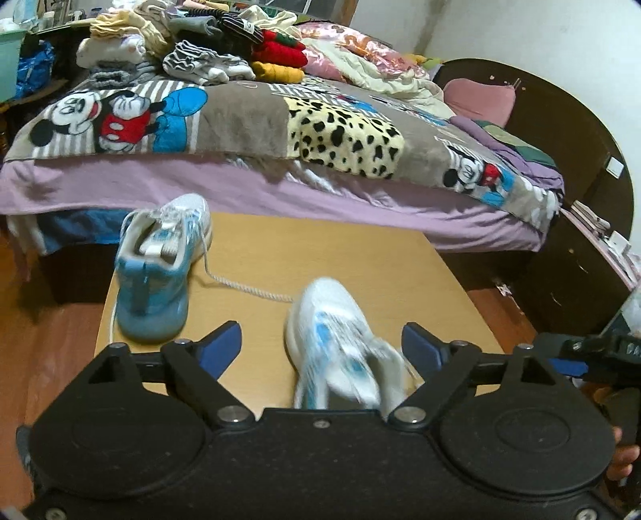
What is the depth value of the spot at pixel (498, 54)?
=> approximately 144.9cm
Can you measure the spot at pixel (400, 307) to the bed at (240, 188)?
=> approximately 38.6cm
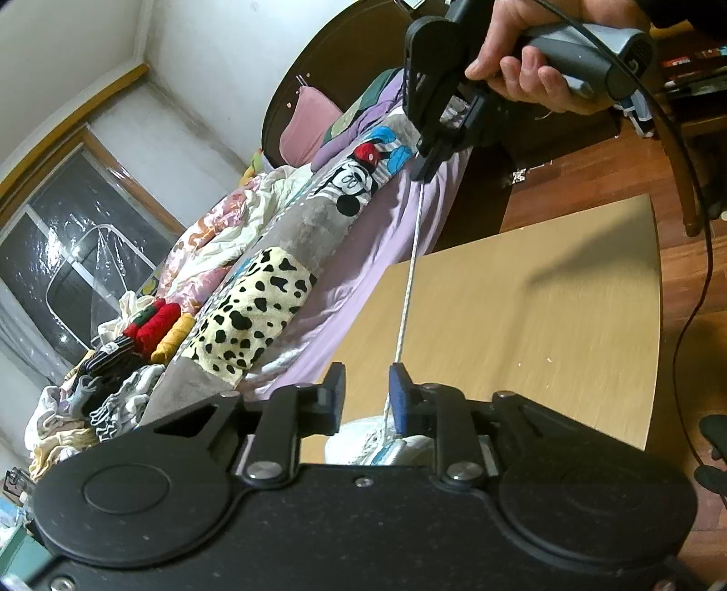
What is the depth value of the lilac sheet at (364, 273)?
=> approximately 77.2cm
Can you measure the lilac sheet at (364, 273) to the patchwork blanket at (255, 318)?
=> approximately 27.1cm
